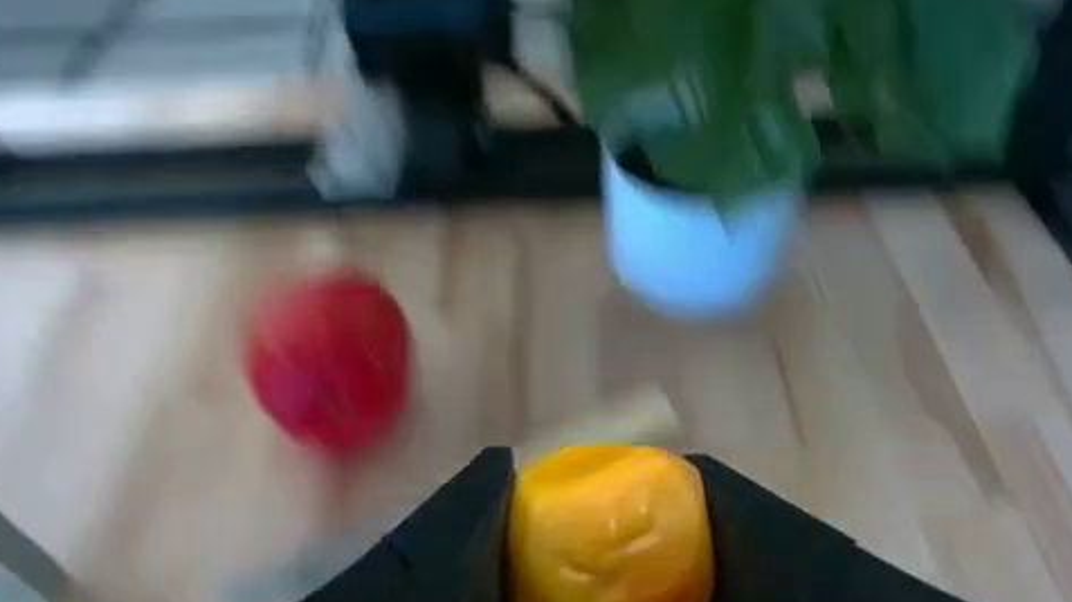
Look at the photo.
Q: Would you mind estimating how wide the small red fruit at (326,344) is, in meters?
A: Around 0.07 meters
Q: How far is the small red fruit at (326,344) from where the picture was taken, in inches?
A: Around 12 inches
